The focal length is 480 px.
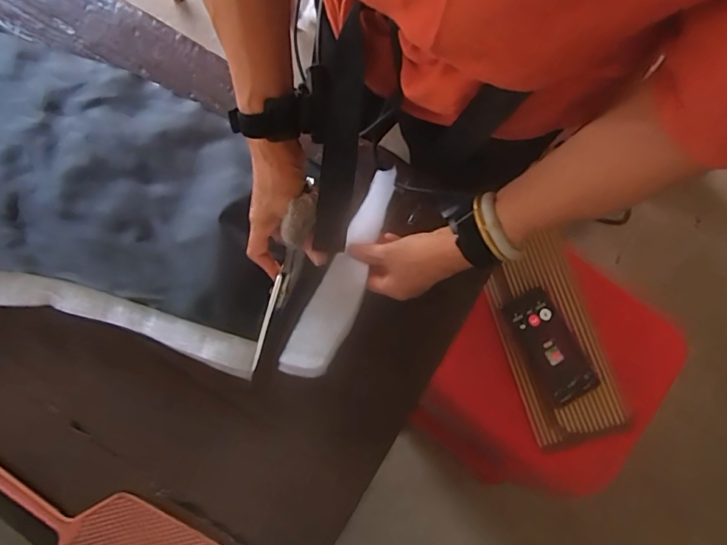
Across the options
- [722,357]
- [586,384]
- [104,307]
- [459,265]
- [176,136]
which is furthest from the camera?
[722,357]

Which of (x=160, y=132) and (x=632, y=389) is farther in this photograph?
(x=632, y=389)

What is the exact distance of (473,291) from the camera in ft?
1.799

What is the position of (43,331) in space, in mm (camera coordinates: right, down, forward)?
(-348, 63, 512)

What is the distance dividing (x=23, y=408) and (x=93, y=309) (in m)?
0.123

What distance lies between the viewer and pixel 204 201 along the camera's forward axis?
527 millimetres

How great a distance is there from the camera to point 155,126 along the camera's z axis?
21.81 inches

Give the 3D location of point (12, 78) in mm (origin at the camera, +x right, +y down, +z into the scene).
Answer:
(-423, -235, 557)

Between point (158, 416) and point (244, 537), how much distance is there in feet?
0.499

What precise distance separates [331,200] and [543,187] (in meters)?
0.187

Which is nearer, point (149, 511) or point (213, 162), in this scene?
point (149, 511)

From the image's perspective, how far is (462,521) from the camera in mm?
1250

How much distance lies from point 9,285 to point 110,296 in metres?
0.116

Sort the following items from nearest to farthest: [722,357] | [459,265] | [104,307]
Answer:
[459,265] < [104,307] < [722,357]

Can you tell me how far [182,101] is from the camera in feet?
1.841

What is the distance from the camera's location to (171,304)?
0.500 metres

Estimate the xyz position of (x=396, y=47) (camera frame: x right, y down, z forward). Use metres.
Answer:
(0.027, -0.183, 0.379)

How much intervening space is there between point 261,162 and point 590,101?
0.277 meters

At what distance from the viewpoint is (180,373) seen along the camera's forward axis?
529 millimetres

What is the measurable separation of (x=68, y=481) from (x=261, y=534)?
0.202 m

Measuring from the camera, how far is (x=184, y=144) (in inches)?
21.56

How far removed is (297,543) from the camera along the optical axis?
489 millimetres

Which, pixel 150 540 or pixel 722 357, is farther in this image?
pixel 722 357
